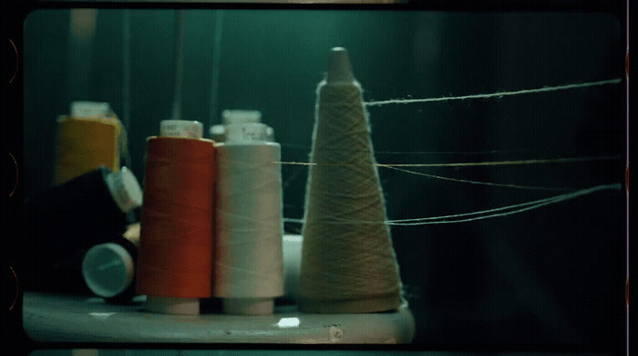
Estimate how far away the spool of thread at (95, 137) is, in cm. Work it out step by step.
Edges: (76, 101), (76, 177)
Physical size ≈ 8.9 cm
Size in the image = 177 - 101 = 76 px
Focal length ≈ 540 px
Distance from the camera = focal length * physical size / size in the image = 540 * 8.9 / 76 = 63.2 cm
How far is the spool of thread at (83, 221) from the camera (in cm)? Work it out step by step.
Edges: (84, 173), (84, 291)
Physical size ≈ 12.3 cm
Size in the image = 291 - 173 = 118 px
Distance from the camera = focal length * physical size / size in the image = 540 * 12.3 / 118 = 56.3 cm
